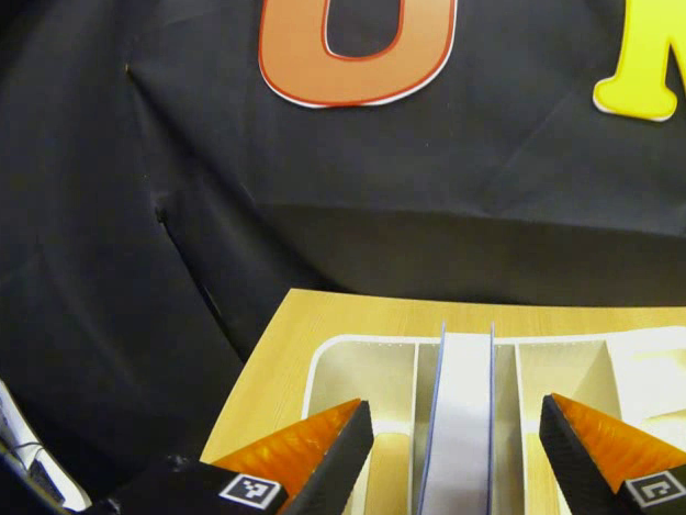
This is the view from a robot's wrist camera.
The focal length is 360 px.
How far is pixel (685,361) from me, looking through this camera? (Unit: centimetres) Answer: approximately 17.2 centimetres
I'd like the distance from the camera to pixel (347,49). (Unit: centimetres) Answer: approximately 35.6 centimetres
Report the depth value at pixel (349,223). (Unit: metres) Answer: approximately 0.489 metres
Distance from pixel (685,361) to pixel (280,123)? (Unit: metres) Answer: approximately 0.551 metres
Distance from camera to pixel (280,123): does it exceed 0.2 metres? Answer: yes
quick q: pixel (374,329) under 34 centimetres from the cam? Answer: no
